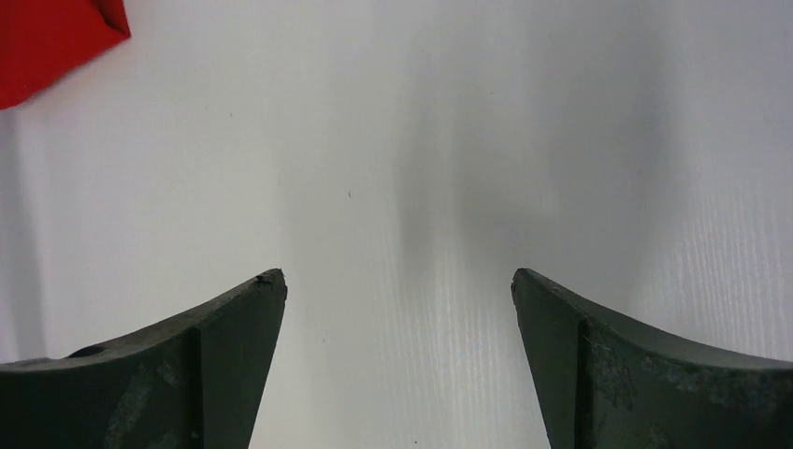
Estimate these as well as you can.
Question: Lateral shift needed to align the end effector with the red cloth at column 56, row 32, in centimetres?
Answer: About 32.5 cm left, I think.

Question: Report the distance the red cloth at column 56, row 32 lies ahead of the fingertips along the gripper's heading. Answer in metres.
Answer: Estimated 0.304 m.

